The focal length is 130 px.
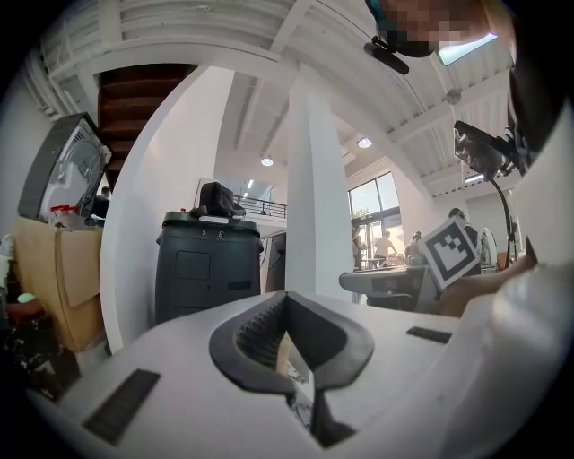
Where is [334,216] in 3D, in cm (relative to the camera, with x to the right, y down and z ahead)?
(19.4, -4.3, 52.2)

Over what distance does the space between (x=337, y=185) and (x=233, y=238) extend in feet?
1.813

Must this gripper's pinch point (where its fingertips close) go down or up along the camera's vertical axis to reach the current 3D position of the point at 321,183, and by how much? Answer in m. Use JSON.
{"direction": "up", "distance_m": 0.231}

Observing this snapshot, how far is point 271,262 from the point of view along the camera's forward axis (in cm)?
105.7

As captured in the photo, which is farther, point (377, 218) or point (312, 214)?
point (377, 218)

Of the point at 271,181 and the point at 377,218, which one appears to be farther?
the point at 271,181

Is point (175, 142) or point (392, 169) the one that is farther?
point (392, 169)

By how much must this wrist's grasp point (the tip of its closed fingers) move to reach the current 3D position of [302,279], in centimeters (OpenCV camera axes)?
(5.5, 14.9, 39.0)

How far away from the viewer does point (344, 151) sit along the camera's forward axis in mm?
5278

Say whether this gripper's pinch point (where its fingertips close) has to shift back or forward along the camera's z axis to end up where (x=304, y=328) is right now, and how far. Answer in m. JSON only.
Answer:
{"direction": "back", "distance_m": 0.030}

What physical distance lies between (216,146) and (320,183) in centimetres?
292.7

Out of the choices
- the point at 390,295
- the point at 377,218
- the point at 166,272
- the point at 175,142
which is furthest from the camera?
the point at 377,218

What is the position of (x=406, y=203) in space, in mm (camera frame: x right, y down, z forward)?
(4525, -909, 4054)

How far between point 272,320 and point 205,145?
86.83 inches

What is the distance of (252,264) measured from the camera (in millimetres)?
688

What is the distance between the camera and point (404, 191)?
4.123 metres

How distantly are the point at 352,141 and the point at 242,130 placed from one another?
14.944 feet

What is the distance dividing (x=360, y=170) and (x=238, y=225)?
6670 mm

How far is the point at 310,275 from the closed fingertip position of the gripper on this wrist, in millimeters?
375

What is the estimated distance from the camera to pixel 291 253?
1.989 ft

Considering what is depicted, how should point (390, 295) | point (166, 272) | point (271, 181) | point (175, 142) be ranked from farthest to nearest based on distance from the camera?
point (271, 181), point (175, 142), point (166, 272), point (390, 295)

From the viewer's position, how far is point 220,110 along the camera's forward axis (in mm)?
1673

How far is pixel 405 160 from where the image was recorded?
170.8 cm

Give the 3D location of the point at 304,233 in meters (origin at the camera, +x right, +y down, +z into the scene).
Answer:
(0.071, 0.025, 0.528)

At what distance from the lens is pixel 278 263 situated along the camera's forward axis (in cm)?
97.2

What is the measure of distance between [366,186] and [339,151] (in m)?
6.700

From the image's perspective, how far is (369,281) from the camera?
163 millimetres
